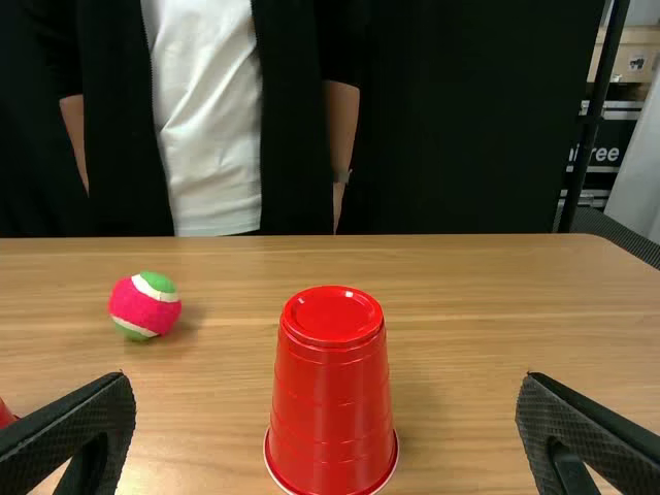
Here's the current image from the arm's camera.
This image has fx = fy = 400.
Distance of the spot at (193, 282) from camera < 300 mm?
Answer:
No
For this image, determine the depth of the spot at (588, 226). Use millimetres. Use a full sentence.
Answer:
The spot at (588, 226) lies at roughly 1872 mm from the camera.
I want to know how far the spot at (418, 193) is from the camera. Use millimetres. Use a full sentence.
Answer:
The spot at (418, 193) has a depth from the camera of 818 mm.
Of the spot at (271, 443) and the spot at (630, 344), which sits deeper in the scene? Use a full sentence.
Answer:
Of the spot at (271, 443) and the spot at (630, 344), the more remote from the camera is the spot at (630, 344).
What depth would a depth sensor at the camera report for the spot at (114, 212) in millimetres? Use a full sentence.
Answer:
The spot at (114, 212) sits 668 mm from the camera.
